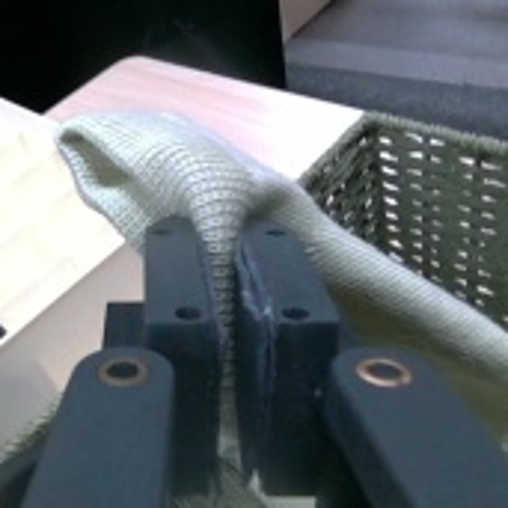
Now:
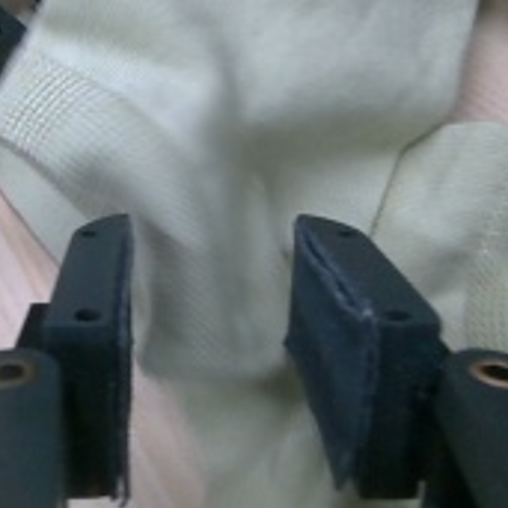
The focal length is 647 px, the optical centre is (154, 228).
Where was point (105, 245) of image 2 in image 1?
on the gripper
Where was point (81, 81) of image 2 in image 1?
out of view
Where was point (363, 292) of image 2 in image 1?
on the gripper
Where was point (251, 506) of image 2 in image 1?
out of view
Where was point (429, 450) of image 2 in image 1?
on the gripper
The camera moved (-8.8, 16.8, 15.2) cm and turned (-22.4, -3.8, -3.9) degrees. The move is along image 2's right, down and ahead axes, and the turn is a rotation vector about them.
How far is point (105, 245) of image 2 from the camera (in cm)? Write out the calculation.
In image 1: it moves with the camera, so can't triangulate
Depth by eye: about 9.1 cm
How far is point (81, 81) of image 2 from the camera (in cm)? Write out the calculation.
In image 1: out of view, so can't triangulate
Depth by eye: about 14.6 cm
